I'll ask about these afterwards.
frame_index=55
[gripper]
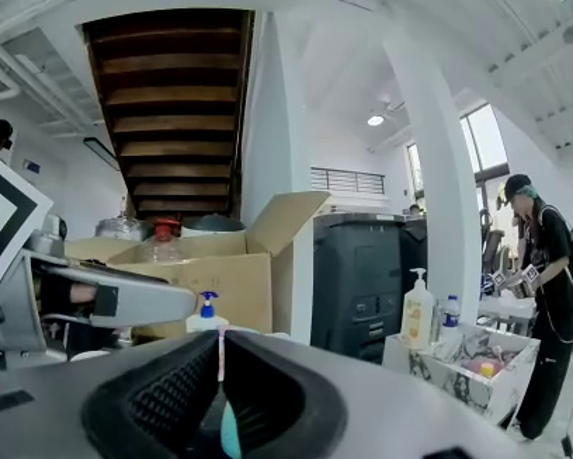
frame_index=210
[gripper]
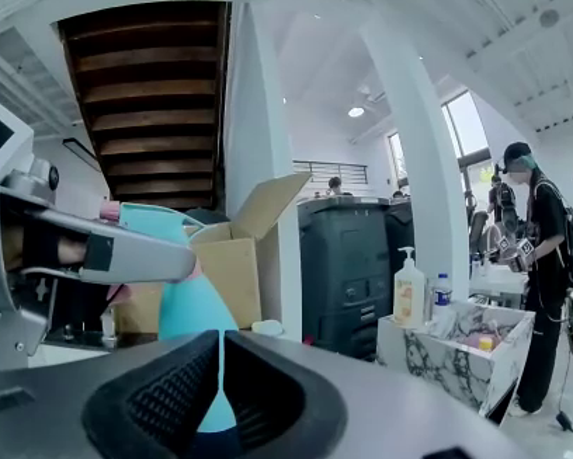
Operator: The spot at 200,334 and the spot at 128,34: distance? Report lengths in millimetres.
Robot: 1826 mm.
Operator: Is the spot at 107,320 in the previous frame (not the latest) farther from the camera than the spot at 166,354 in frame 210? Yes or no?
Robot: Yes.
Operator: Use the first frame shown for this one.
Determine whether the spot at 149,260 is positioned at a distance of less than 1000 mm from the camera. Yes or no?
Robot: Yes.
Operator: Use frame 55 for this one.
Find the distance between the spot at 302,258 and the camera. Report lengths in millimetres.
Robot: 917 mm.
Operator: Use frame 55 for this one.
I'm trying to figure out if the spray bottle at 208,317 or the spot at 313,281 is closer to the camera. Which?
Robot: The spray bottle at 208,317.
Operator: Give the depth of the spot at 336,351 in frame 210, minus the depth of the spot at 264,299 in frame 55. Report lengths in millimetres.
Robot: 399 mm.
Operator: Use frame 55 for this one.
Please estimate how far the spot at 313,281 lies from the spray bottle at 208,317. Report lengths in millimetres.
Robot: 848 mm.
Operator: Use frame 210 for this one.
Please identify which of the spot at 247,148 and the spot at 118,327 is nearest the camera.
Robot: The spot at 118,327.
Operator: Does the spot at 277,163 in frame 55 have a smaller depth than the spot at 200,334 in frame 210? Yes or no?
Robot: No.
